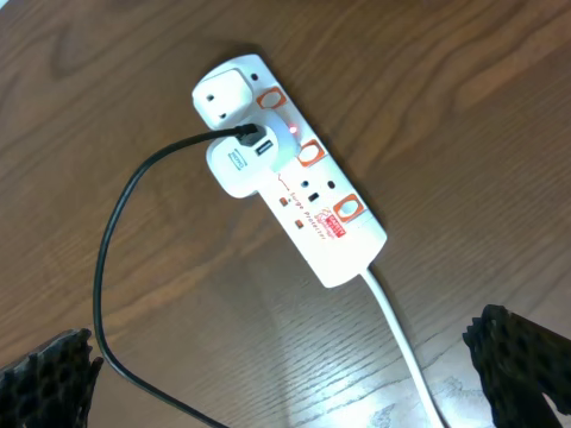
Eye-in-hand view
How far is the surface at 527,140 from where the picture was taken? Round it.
~0.31 metres.
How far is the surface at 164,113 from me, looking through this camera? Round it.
~0.36 metres.
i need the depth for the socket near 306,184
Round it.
~0.31 metres.
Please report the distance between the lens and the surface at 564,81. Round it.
~0.30 metres.
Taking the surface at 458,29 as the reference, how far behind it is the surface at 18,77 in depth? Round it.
~0.07 metres.
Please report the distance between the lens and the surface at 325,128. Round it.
~0.33 metres.
